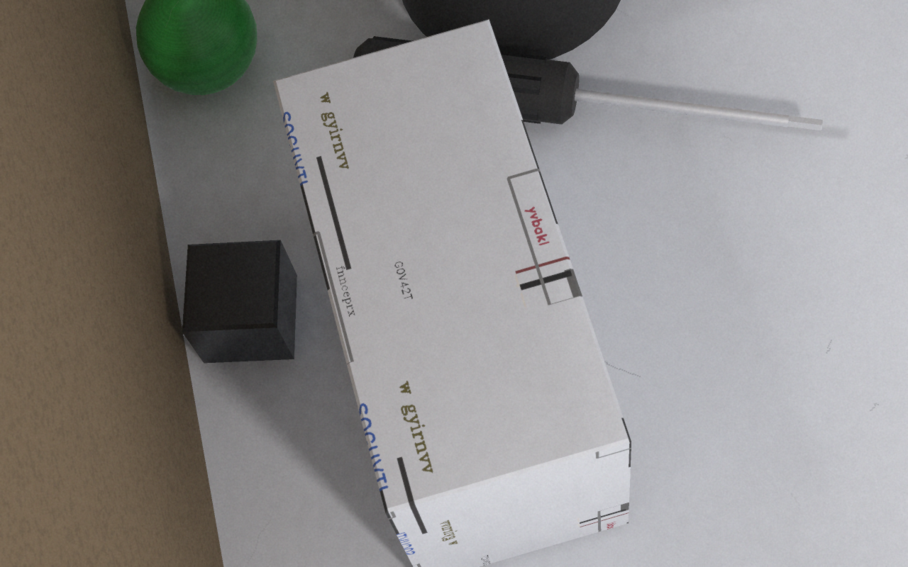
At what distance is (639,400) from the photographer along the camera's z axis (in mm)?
438

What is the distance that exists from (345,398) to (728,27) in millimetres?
169

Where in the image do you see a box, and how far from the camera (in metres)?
[456,302], 0.373 metres

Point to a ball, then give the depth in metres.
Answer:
(196, 42), 0.462 metres

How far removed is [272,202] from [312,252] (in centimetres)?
2.2

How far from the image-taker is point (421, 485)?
1.165 feet

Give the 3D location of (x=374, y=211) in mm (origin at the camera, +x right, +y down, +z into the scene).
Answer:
(-20, -18, 385)

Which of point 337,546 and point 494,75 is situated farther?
point 337,546

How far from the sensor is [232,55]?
18.45 inches

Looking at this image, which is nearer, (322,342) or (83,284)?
(83,284)

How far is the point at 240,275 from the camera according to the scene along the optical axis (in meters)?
0.435

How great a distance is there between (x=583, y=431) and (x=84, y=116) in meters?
0.154

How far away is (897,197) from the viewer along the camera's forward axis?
456mm

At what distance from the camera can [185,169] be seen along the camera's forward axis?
0.483m

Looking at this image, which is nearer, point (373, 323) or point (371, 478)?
point (373, 323)

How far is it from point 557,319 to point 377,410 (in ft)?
0.159

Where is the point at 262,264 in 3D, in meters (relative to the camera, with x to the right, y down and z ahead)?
(-0.055, -0.006, 0.436)

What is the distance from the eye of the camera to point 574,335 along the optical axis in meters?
0.366

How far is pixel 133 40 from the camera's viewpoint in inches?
19.84
